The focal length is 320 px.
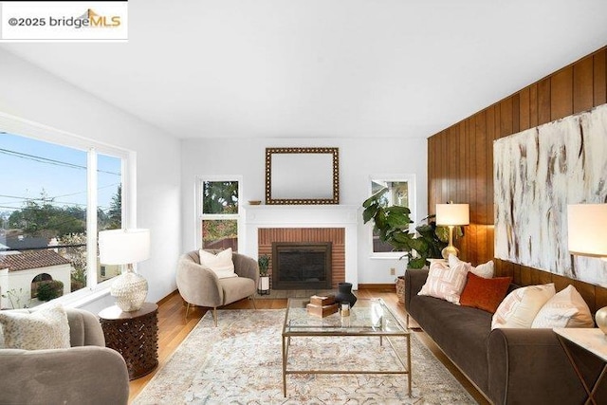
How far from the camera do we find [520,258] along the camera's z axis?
3053 mm

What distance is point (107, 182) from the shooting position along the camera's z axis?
371 centimetres

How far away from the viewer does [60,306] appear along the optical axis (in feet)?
6.63

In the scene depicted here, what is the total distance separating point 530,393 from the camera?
1812 mm

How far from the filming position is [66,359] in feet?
5.20

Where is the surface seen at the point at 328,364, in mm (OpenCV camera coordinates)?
(220, 1419, 2820)

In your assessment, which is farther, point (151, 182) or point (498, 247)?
point (151, 182)

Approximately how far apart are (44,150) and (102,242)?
104 centimetres

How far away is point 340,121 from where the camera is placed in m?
4.24

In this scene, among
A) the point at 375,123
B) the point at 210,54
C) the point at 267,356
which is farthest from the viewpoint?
the point at 375,123

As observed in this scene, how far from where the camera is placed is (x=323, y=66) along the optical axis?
2516mm

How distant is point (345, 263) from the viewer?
17.2 feet

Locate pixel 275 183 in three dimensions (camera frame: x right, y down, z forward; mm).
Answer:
(-460, -312, 5297)

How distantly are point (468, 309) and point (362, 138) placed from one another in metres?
3.18

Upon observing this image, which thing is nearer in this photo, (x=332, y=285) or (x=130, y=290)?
(x=130, y=290)

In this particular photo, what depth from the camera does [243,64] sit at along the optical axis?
8.13 feet

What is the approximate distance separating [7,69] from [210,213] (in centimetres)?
345

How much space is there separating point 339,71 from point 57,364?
259 cm

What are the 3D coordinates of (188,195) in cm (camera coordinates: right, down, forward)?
(-193, -11, 539)

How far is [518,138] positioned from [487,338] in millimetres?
1991

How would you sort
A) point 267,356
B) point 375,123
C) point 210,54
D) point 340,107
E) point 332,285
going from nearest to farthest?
point 210,54
point 267,356
point 340,107
point 375,123
point 332,285

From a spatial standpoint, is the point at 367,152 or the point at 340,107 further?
the point at 367,152

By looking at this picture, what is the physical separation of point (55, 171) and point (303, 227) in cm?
328
